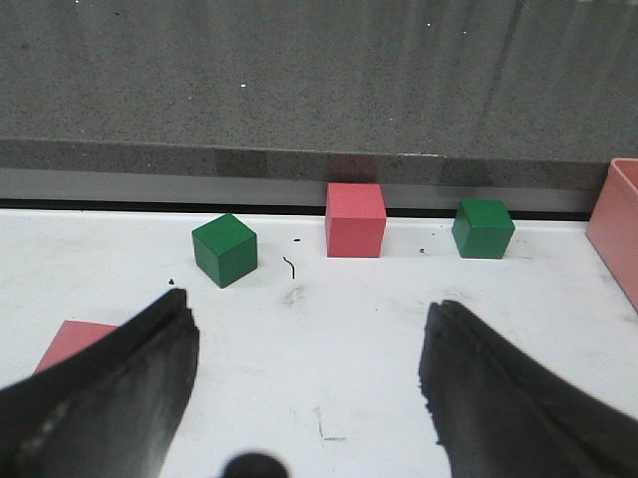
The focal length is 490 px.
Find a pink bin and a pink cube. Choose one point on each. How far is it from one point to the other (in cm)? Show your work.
Pink bin: at (612, 229), depth: about 54.4 cm
Pink cube: at (355, 209), depth: about 51.8 cm
Difference in the image plane: about 28.6 cm
Depth difference = 54.4 - 51.8 = 2.6 cm
Distance = sqrt(difference in the image plane^2 + depth difference^2) = sqrt(28.6^2 + 2.6^2) = 28.7 cm
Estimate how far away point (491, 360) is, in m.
0.09
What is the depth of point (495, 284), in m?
0.53
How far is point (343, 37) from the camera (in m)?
0.80
